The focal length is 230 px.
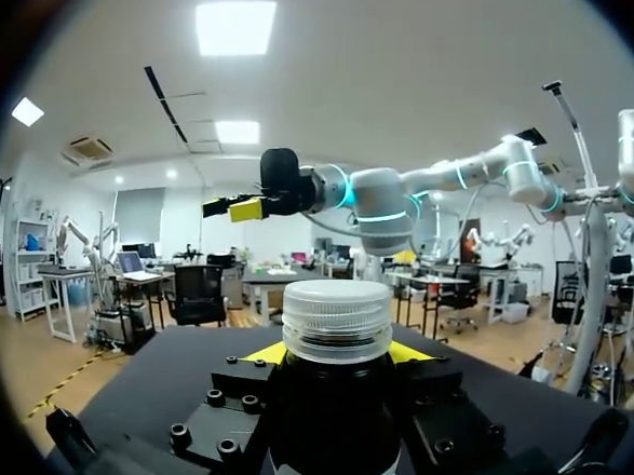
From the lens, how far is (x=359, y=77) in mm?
1565

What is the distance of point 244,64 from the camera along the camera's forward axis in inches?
53.03

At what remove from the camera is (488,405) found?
0.18m

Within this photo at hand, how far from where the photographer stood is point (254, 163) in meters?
3.13

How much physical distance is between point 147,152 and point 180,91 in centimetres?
148.8

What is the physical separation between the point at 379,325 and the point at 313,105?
2.35m

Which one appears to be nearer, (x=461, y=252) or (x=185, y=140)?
(x=185, y=140)

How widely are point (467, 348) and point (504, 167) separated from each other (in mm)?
2427

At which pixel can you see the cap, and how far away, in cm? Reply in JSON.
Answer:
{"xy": [336, 320], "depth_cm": 8.7}

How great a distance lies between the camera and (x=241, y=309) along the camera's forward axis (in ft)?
9.74

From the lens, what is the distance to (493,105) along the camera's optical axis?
1487mm

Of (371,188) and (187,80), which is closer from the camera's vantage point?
(371,188)

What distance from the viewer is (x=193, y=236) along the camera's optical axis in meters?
3.56

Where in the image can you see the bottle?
[334,416]

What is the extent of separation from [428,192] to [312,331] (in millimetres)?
707

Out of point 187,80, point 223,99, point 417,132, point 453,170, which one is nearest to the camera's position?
point 453,170

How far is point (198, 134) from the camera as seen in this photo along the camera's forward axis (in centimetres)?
228.5

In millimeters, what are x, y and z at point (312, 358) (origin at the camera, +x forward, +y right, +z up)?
(88, -2, -51)

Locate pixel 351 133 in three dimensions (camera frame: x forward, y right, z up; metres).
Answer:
(2.544, 0.400, 1.264)
